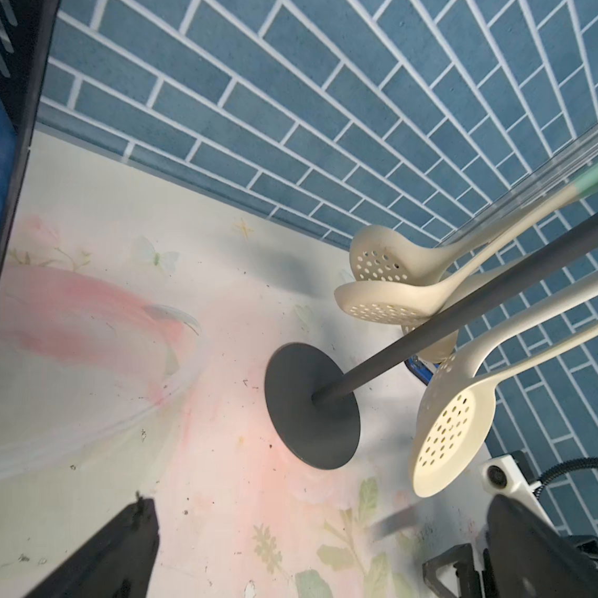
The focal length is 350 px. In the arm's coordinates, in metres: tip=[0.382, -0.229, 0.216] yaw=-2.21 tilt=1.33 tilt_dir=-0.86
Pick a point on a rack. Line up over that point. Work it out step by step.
Rack: pixel (308, 405)
Going straight down, the gripper lands at: (84, 595)
Gap right in the image ≈ 0.157 m
Gap up in the image ≈ 0.170 m
Image right, in the arm's axes = (cos(yaw), sin(yaw)) = (cos(-2.21), sin(-2.21)) = (-0.597, -0.803)
Image up, in the arm's axes = (-sin(yaw), cos(yaw)) = (0.803, -0.597)
Move = gap right × image right + gap up × image up = 0.157 × (-0.597, -0.803) + 0.170 × (0.803, -0.597) = (0.043, -0.228) m
Goal = tip + move = (0.382, -0.229) + (0.043, -0.228) = (0.425, -0.457) m
Distance to move = √(0.043² + (-0.228)²) = 0.232 m
Already lined up (within 0.02 m)? 0.232 ≥ 0.02, so no
